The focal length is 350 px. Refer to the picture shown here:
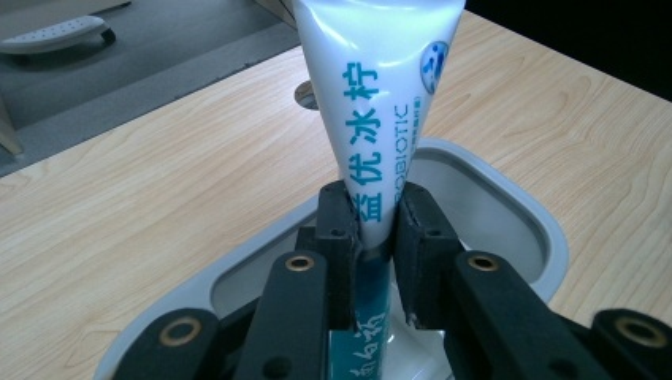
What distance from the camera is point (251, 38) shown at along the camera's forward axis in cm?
151.0

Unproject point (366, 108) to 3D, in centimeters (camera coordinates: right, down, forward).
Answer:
(0.7, -1.8, 7.5)

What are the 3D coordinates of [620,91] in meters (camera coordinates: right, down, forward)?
(0.281, -0.098, 0.337)

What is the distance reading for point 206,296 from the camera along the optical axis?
103mm

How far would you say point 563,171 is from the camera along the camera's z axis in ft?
0.91

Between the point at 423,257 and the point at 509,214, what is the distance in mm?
73

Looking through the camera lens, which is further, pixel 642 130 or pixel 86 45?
pixel 86 45

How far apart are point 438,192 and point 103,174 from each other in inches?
10.71

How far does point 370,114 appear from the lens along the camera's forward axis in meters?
0.07

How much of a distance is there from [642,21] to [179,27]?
1.68 m

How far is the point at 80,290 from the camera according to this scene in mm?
225

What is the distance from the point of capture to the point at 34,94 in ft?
4.28

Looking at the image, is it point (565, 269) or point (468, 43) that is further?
point (468, 43)

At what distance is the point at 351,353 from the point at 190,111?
0.969 feet

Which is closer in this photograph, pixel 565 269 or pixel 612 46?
pixel 565 269

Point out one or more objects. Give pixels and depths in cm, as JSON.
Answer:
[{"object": "white toothpaste tube", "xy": [381, 95], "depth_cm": 7.3}, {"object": "white rounded-rectangle holder", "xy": [507, 197], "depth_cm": 13.1}]

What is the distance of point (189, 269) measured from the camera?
0.763 ft

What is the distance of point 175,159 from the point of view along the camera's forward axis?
293 mm
